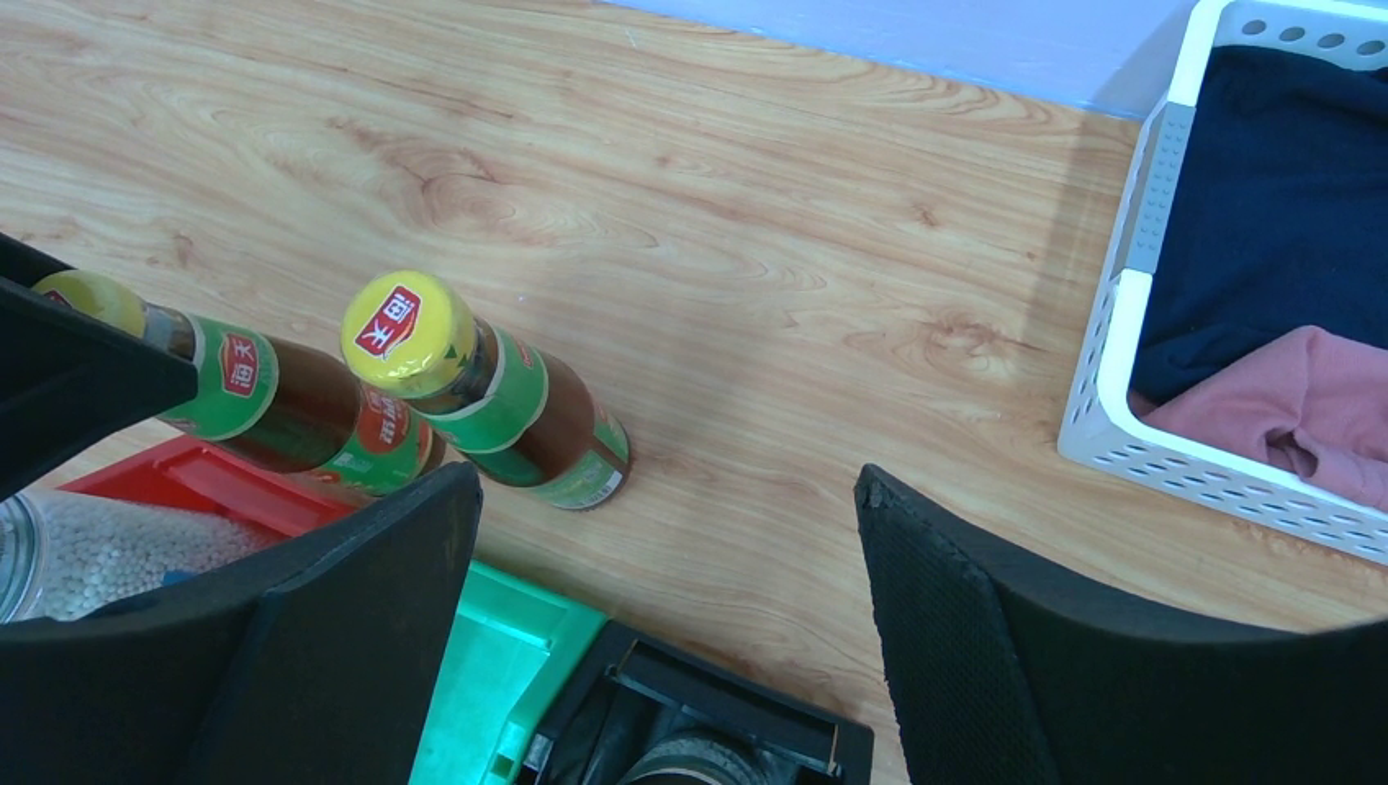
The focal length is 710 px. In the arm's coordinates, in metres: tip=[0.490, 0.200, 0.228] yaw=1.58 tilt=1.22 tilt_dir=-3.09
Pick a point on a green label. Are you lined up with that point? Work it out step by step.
Green label: at (233, 355)
Where the gripper would land if lowered vertically: (722, 573)
Gap right in the picture ≈ -0.151 m
Gap up in the picture ≈ 0.056 m
Picture right, in the arm's axes = (cos(yaw), sin(yaw)) = (cos(1.58), sin(1.58)) = (-0.009, 1.000)
Picture up, in the arm's axes = (-sin(yaw), cos(yaw)) = (-1.000, -0.009)
Move = gap right * picture right + gap up * picture up = -0.151 * (-0.009, 1.000) + 0.056 * (-1.000, -0.009) = (-0.055, -0.152) m
New position = tip + move = (0.490, 0.200) + (-0.055, -0.152) = (0.435, 0.048) m
Length of the move = sqrt((-0.055)^2 + (-0.152)^2) = 0.162 m
Lined up (within 0.02 m)? 0.162 >= 0.02, so no
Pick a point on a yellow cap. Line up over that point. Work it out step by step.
Yellow cap: at (406, 322)
Where the gripper would land if lowered vertically: (722, 573)
Gap right in the picture ≈ -0.067 m
Gap up in the picture ≈ 0.045 m
Picture right, in the arm's axes = (cos(yaw), sin(yaw)) = (cos(1.58), sin(1.58)) = (-0.009, 1.000)
Picture up, in the arm's axes = (-sin(yaw), cos(yaw)) = (-1.000, -0.009)
Move = gap right * picture right + gap up * picture up = -0.067 * (-0.009, 1.000) + 0.045 * (-1.000, -0.009) = (-0.044, -0.067) m
New position = tip + move = (0.490, 0.200) + (-0.044, -0.067) = (0.446, 0.133) m
Length of the move = sqrt((-0.044)^2 + (-0.067)^2) = 0.080 m
Already lined up (within 0.02 m)? 0.080 >= 0.02, so no
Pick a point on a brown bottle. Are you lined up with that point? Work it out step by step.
Brown bottle: at (498, 396)
Where the gripper would land if lowered vertically: (722, 573)
Gap right in the picture ≈ -0.056 m
Gap up in the picture ≈ 0.038 m
Picture right, in the arm's axes = (cos(yaw), sin(yaw)) = (cos(1.58), sin(1.58)) = (-0.009, 1.000)
Picture up, in the arm's axes = (-sin(yaw), cos(yaw)) = (-1.000, -0.009)
Move = gap right * picture right + gap up * picture up = -0.056 * (-0.009, 1.000) + 0.038 * (-1.000, -0.009) = (-0.037, -0.056) m
New position = tip + move = (0.490, 0.200) + (-0.037, -0.056) = (0.453, 0.144) m
Length of the move = sqrt((-0.037)^2 + (-0.056)^2) = 0.067 m
Lined up (within 0.02 m)? 0.067 >= 0.02, so no
